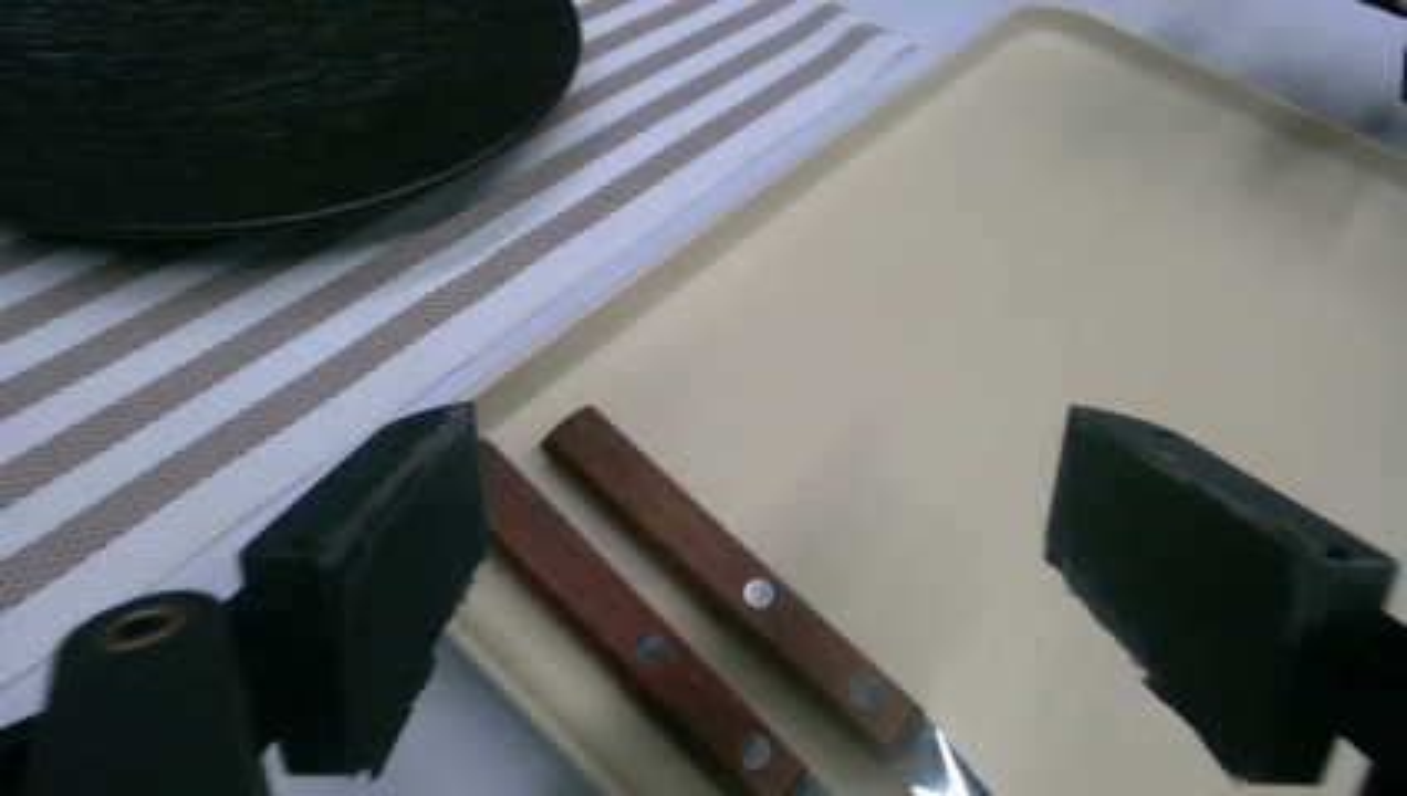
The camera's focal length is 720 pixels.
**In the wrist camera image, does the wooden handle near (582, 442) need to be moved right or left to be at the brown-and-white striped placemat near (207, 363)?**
Left

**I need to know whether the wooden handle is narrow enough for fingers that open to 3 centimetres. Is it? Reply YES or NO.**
YES

